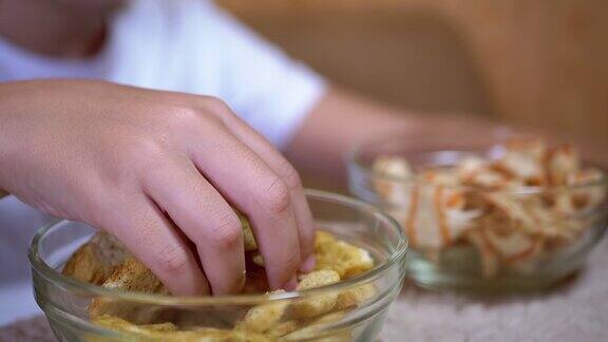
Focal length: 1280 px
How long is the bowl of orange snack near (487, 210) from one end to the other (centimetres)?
13.0 cm.
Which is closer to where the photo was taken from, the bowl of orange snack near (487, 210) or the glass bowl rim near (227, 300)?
The glass bowl rim.
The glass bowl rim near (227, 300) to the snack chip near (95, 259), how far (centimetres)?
8.5 cm.
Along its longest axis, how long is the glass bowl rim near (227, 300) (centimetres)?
14.1 cm.
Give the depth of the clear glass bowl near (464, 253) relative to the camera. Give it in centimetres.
64.2 cm.
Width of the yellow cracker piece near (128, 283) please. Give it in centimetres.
2.9 cm.
